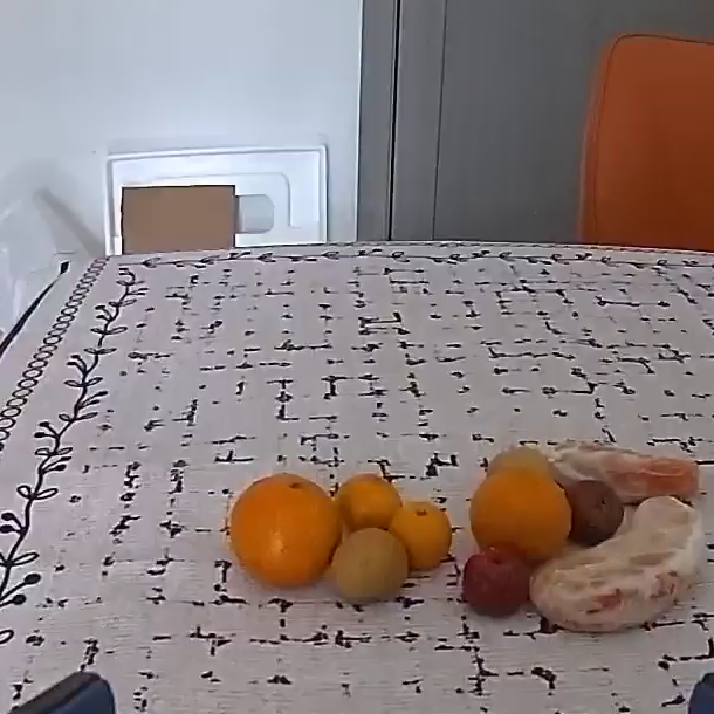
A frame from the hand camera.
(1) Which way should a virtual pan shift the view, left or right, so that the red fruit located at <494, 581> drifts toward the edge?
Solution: left
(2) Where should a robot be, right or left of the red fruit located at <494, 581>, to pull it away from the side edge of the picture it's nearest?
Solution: left
